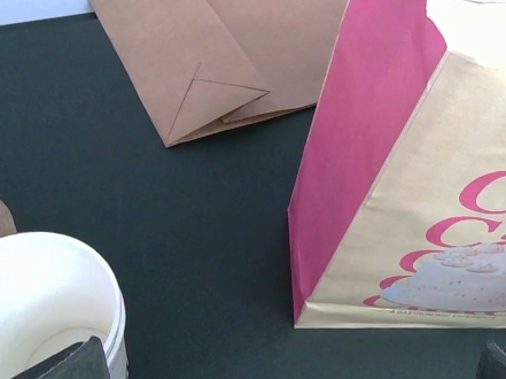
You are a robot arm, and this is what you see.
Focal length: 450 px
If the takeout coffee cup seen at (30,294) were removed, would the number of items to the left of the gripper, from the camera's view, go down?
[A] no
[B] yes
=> B
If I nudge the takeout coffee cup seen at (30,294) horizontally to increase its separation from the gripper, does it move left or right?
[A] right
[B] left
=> B
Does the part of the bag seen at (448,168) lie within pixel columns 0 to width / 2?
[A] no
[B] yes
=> A
